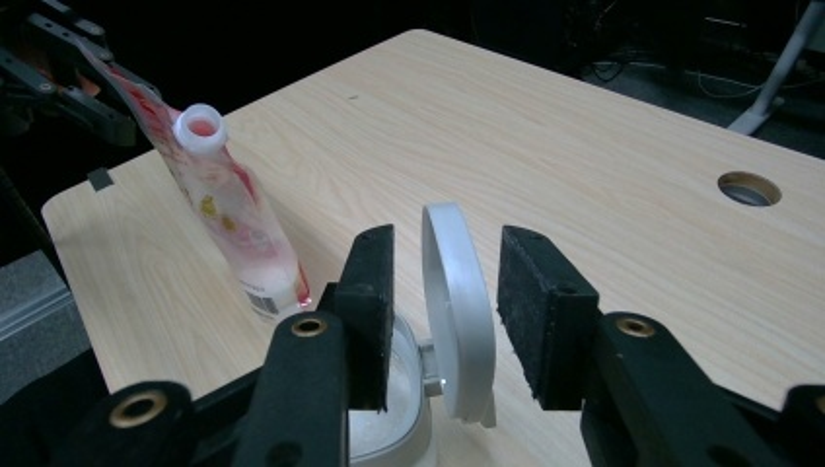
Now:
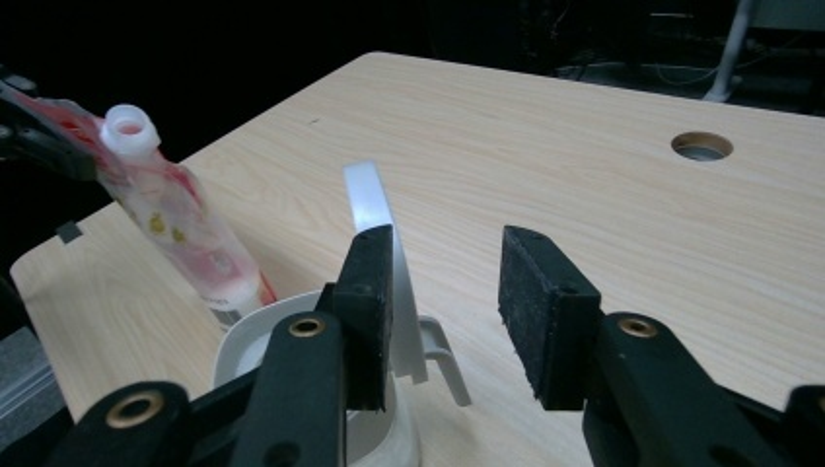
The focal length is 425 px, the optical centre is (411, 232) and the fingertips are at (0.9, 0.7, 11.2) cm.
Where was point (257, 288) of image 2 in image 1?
[294, 280]
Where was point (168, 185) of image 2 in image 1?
[230, 178]
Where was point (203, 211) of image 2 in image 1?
[257, 207]
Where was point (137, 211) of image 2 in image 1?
[190, 189]
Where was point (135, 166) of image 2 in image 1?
[199, 158]
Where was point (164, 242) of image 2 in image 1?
[213, 225]
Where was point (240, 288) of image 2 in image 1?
[278, 278]
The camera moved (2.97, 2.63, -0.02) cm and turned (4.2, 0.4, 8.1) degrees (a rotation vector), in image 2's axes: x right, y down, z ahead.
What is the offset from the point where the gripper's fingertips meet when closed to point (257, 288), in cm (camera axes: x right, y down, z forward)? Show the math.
In image 1: (294, 280)
Lens distortion: small
With the camera's turn undone = (294, 280) rotated by (-4.2, -0.4, -8.1) degrees = (300, 328)
Parallax in x = 300 - 257 = 43 px
Pixels from centre = 300 - 411 = -111 px
Depth = (focal length * move right - pixels from centre * move ahead) / parallax = (425 * 2.97 - (-111) * (-0.02)) / 43 = (1262.25 - 2.22) / 43 = 1260.03 / 43 = 29.3 cm
Right of the camera = (x - centre x) * depth / focal length = (257 - 411) * 29.3 / 425 = -10.6 cm
Down from the camera = (y - centre y) * depth / focal length = (288 - 232) * 29.3 / 425 = 3.9 cm
Offset = (right, down, depth) - fingertips = (-10.6, 3.9, 29.3) - (0.9, 0.7, 11.2) = (-11.5, 3.2, 18.1) cm
Would closing now pinch that exact spot? no
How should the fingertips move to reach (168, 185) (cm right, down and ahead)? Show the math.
In image 1: (230, 178)
Lens distortion: small
With the camera's turn undone = (230, 178) rotated by (-4.2, -0.4, -8.1) degrees = (224, 235)
Parallax in x = 224 - 168 = 56 px
Pixels from centre = 224 - 411 = -187 px
Depth = (focal length * move right - pixels from centre * move ahead) / parallax = (425 * 2.97 - (-187) * (-0.02)) / 56 = (1262.25 - 3.74) / 56 = 1258.51 / 56 = 22.5 cm
Right of the camera = (x - centre x) * depth / focal length = (168 - 411) * 22.5 / 425 = -12.9 cm
Down from the camera = (y - centre y) * depth / focal length = (185 - 232) * 22.5 / 425 = -2.5 cm
Offset = (right, down, depth) - fingertips = (-12.9, -2.5, 22.5) - (0.9, 0.7, 11.2) = (-13.8, -3.2, 11.3) cm
Would closing now pinch that exact spot? no
